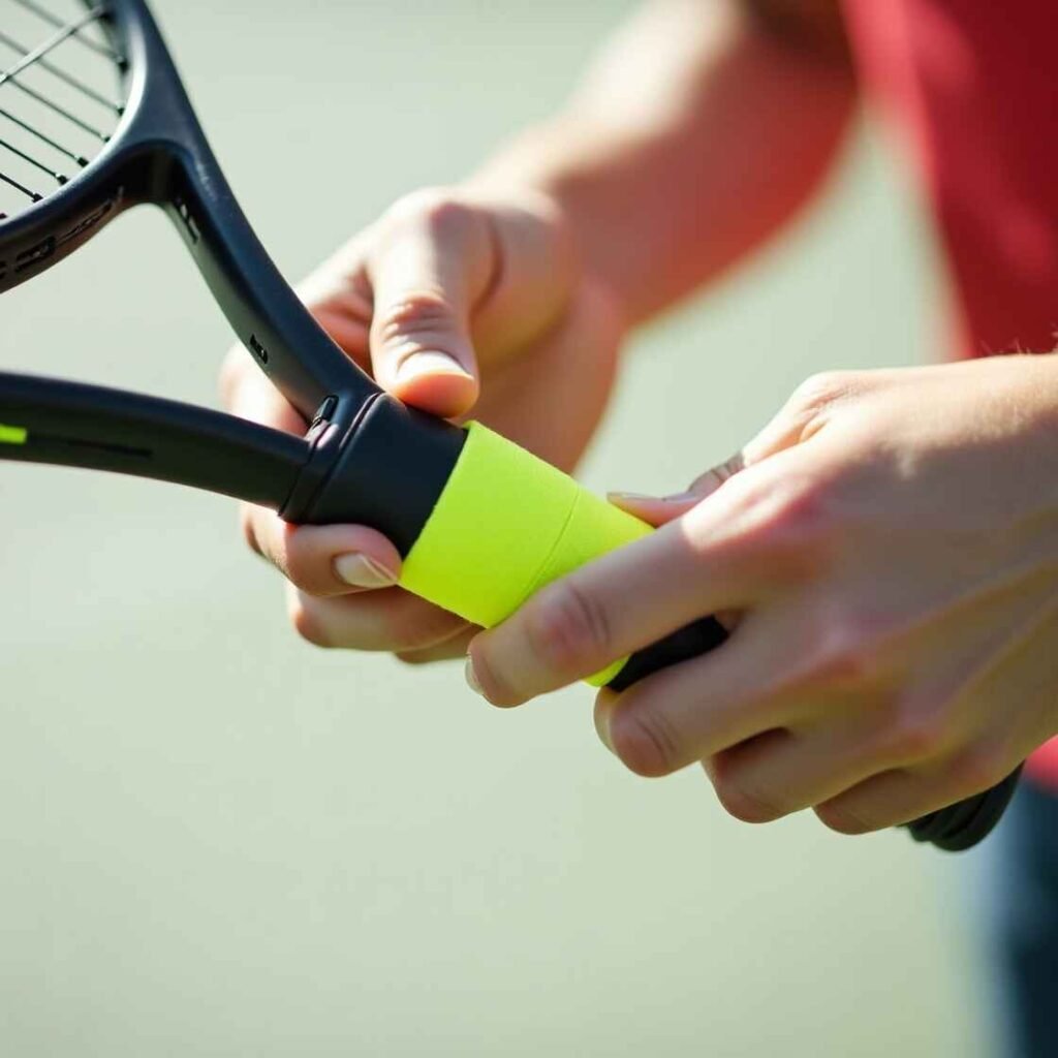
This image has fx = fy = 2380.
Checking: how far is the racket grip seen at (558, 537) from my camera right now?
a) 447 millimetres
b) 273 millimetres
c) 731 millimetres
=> a
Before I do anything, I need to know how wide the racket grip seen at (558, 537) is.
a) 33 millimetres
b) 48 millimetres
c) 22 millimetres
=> a
